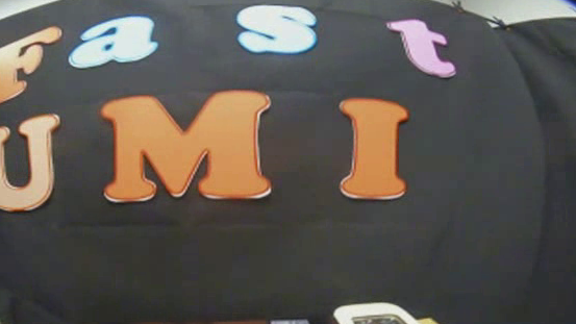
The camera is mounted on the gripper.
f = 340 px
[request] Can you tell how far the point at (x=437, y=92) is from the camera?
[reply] 0.930 m
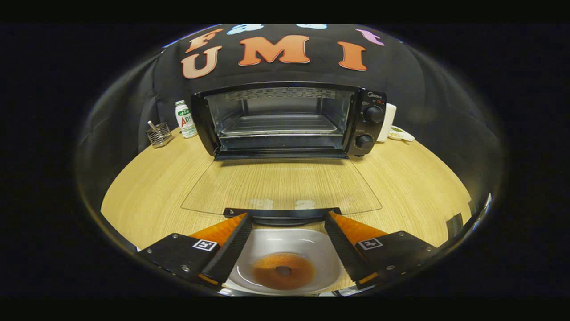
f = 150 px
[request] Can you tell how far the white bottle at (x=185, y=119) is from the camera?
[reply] 0.459 m
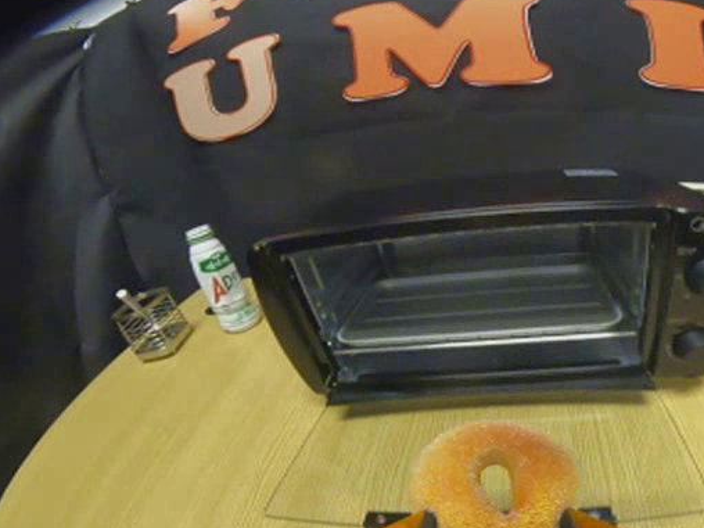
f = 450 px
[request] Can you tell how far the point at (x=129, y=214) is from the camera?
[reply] 1.270 m
